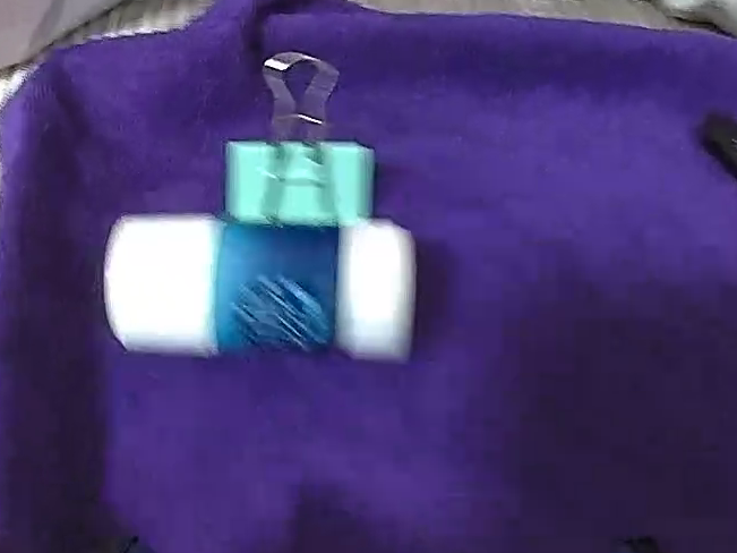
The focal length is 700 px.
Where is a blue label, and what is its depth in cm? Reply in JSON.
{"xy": [276, 273], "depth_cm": 16.9}
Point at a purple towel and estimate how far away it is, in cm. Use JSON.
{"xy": [622, 355], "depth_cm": 20.4}
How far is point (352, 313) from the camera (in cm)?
17.3
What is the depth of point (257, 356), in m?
0.194
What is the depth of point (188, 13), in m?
0.279
